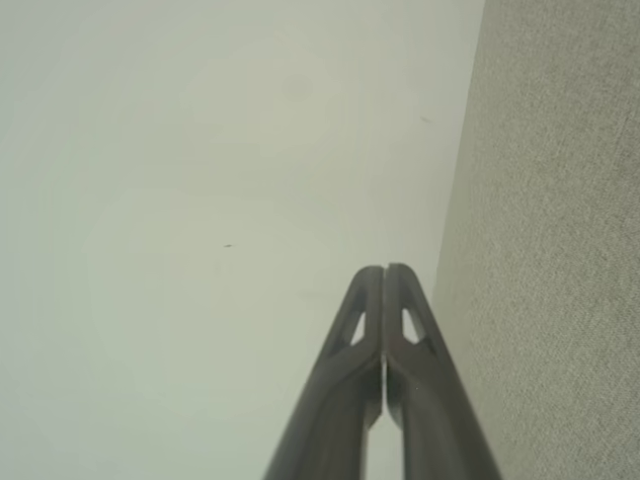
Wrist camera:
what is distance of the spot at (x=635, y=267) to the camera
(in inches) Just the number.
7
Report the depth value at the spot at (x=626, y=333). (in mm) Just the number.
172
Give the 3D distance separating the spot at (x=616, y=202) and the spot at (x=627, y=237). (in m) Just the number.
0.02
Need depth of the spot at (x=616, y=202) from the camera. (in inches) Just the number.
7
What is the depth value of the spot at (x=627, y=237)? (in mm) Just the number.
178
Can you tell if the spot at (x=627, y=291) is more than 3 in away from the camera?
Yes
